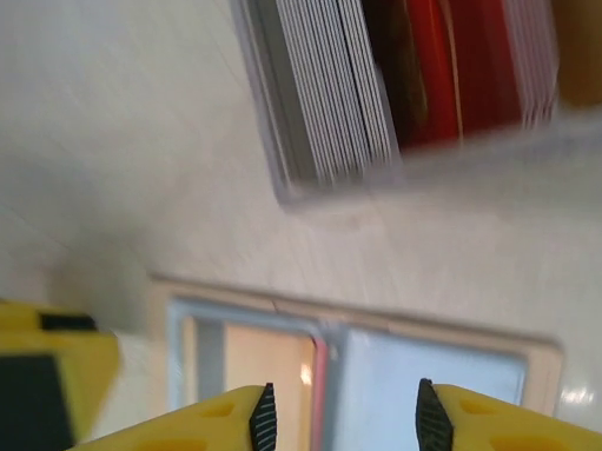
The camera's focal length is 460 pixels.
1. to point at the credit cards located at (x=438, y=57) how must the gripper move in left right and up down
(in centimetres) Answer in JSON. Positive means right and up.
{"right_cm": 2.1, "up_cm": 6.3}
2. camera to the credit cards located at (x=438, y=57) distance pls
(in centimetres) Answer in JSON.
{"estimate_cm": 10.3}
